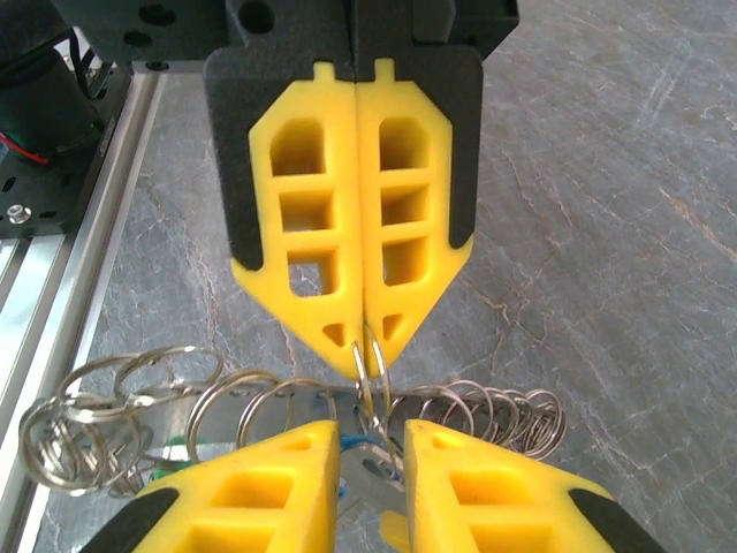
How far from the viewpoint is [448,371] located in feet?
0.807

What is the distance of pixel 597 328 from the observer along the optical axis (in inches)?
10.27

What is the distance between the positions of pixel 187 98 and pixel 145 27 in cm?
35.3

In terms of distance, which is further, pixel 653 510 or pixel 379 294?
pixel 653 510

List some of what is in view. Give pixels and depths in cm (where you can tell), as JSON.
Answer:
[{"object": "keyring", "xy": [258, 403]}, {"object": "tabletop", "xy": [599, 230], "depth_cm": 30.5}]

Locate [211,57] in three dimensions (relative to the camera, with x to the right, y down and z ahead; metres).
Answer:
(-0.028, -0.038, 0.078)

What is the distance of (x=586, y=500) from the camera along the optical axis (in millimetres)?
61

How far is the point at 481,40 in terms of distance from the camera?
0.393 ft

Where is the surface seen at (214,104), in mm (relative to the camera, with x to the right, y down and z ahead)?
(-28, -30, 79)

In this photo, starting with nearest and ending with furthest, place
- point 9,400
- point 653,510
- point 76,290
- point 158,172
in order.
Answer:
point 653,510, point 9,400, point 76,290, point 158,172

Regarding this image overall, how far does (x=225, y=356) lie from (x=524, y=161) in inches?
10.18

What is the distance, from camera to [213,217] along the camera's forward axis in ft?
1.038

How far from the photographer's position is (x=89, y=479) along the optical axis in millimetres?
123

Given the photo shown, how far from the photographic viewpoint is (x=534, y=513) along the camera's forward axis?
0.193ft

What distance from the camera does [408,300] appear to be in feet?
0.329

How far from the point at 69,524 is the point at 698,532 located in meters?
0.283

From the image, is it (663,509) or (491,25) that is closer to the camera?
(491,25)

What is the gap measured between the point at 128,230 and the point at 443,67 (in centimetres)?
28.7
